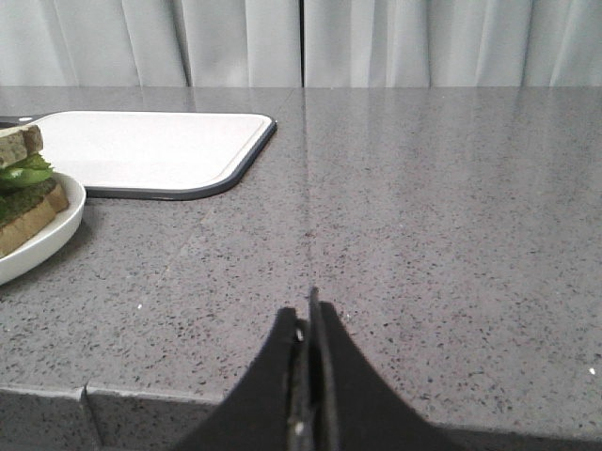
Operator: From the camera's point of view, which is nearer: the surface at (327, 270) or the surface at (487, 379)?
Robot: The surface at (487, 379)
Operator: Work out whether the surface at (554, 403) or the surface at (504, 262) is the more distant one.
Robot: The surface at (504, 262)
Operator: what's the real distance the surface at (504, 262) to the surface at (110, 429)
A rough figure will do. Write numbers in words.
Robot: Two hundred thirty-six millimetres
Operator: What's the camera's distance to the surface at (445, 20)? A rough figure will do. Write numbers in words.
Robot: Six hundred eighty-six millimetres
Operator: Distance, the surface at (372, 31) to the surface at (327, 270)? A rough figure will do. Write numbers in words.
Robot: Five hundred twenty-nine millimetres
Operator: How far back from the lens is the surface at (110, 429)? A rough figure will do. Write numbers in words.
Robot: Two hundred thirteen millimetres
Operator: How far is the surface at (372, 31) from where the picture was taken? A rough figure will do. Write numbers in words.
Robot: Seven hundred three millimetres
